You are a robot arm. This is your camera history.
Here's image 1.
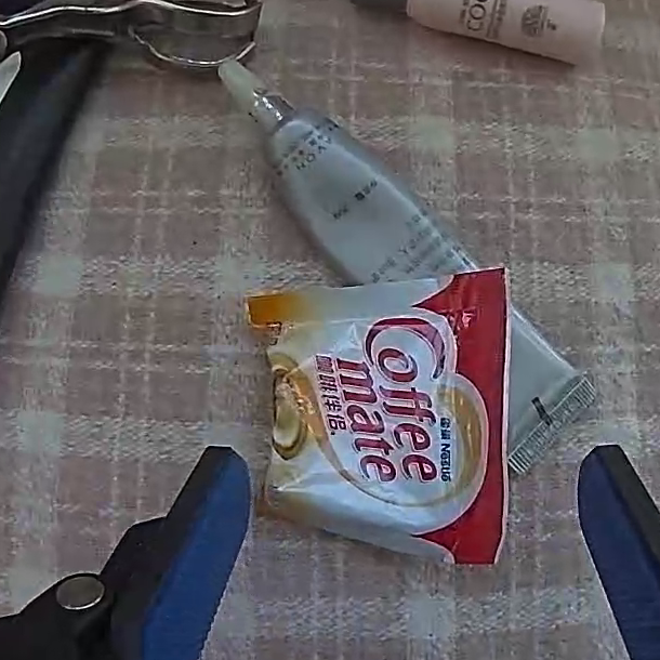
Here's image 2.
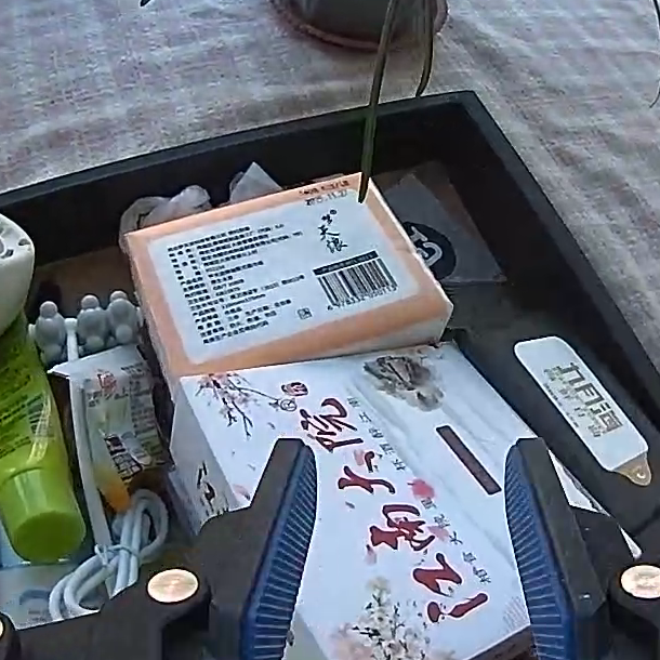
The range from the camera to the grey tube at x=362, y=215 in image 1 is 5.9in.
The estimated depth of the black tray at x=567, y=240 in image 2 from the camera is 12.6in.
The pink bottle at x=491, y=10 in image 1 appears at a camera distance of 6.5in.
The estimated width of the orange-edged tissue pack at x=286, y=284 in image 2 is 4.3in.
